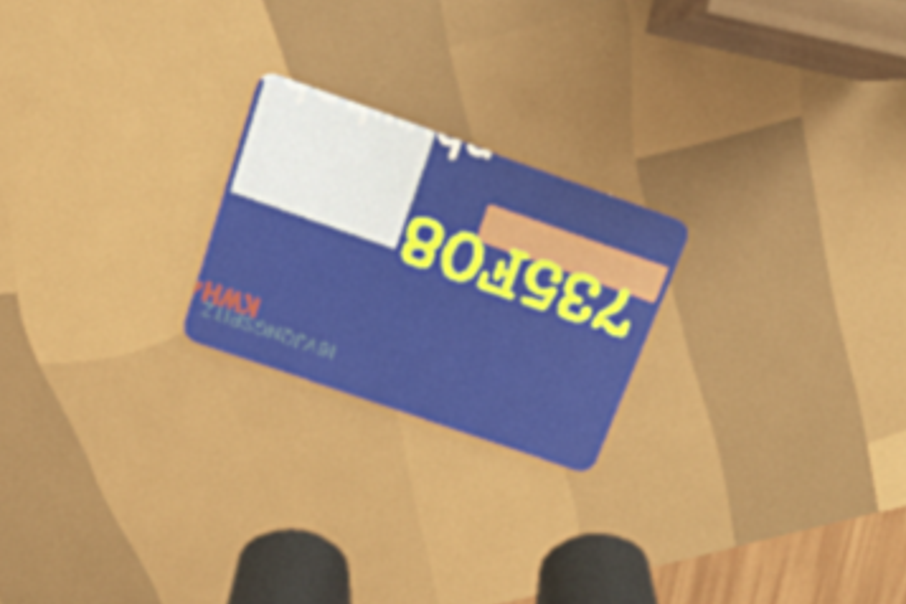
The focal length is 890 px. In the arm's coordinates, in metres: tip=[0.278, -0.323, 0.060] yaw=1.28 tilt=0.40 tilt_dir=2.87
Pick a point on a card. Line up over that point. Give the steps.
Card: at (430, 275)
Where the gripper would land: (448, 407)
Offset right in the image ≈ -0.004 m
Offset up in the image ≈ 0.027 m
Image right, in the arm's axes = (cos(yaw), sin(yaw)) = (cos(1.28), sin(1.28)) = (0.287, 0.958)
Image up, in the arm's axes = (-sin(yaw), cos(yaw)) = (-0.958, 0.287)
Move = offset right · image right + offset up · image up = -0.004 · (0.287, 0.958) + 0.027 · (-0.958, 0.287) = (-0.027, 0.004) m
Goal = tip + move = (0.278, -0.323) + (-0.027, 0.004) = (0.251, -0.319) m
Length of the move = √((-0.027)² + 0.004²) = 0.027 m
Lined up before the move (within 0.02 m)? 0.027 ≥ 0.02, so no
